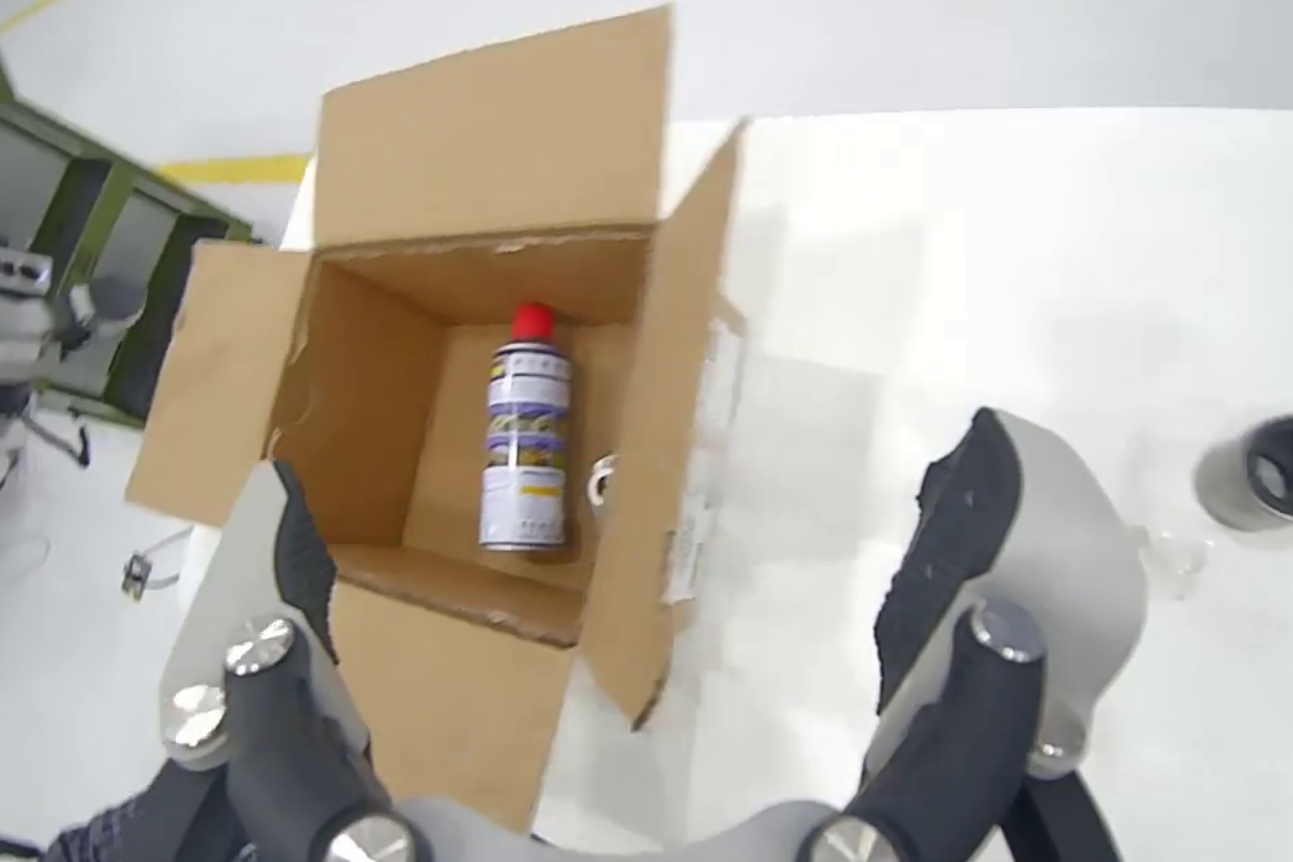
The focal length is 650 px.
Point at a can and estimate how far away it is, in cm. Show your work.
Pixel: (526, 440)
Edge pixels: (522, 553), (528, 305)
Size in pixels = sqrt((528 - 522)^2 + (553 - 305)^2) = 248 px
Actual size ≈ 19.7 cm
Depth = focal length * actual size / size in pixels = 650 * 19.7 / 248 = 51.6 cm
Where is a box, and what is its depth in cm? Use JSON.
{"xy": [501, 129], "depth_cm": 40.4}
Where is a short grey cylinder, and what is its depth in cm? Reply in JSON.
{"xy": [1292, 472], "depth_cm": 28.9}
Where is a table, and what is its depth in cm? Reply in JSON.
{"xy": [1015, 251], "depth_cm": 42.4}
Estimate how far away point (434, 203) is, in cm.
43.3
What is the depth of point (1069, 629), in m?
0.08
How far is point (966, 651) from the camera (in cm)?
7.5
